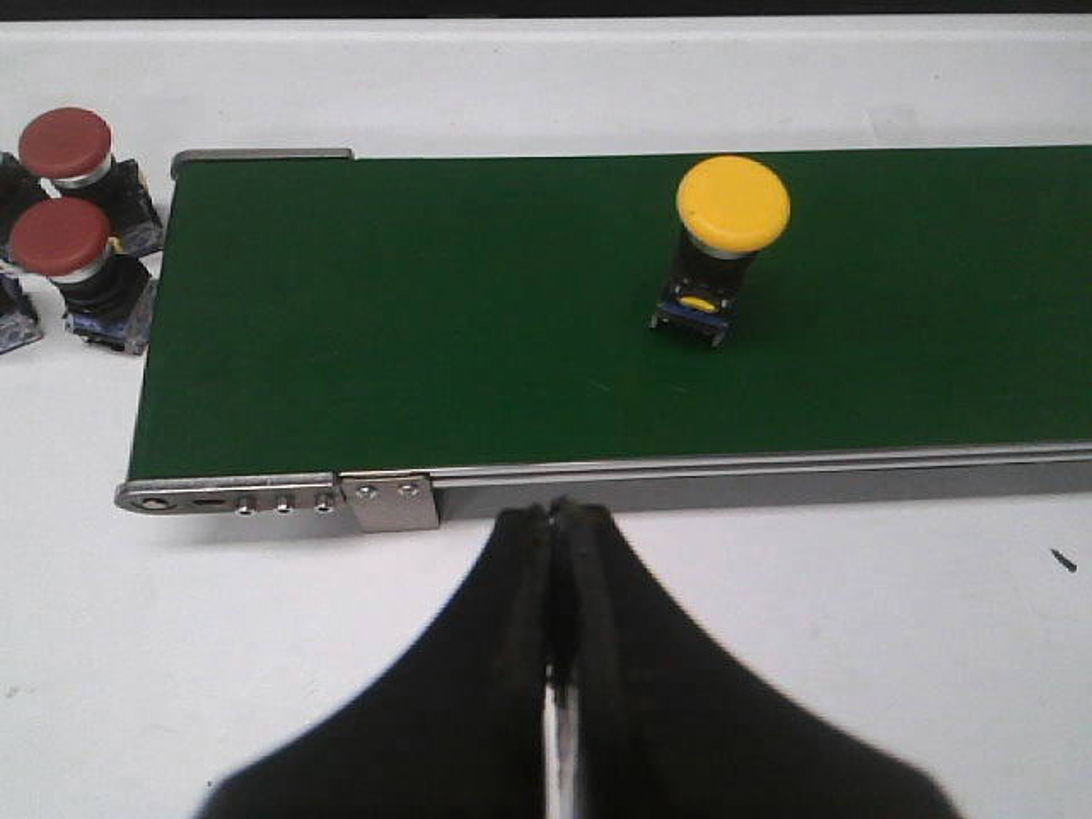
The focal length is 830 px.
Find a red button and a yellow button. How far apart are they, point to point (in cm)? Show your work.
Red button: at (65, 144), depth ≈ 36.2 cm
Yellow button: at (734, 200), depth ≈ 28.4 cm
Offset in the image plane ≈ 27.3 cm
Depth offset = 36.2 - 28.4 = 7.8 cm
Total distance = sqrt(offset in the image plane^2 + depth offset^2) = sqrt(27.3^2 + 7.8^2) = 28.4 cm
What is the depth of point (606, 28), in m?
0.515
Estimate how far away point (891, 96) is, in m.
0.501
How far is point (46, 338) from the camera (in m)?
0.403
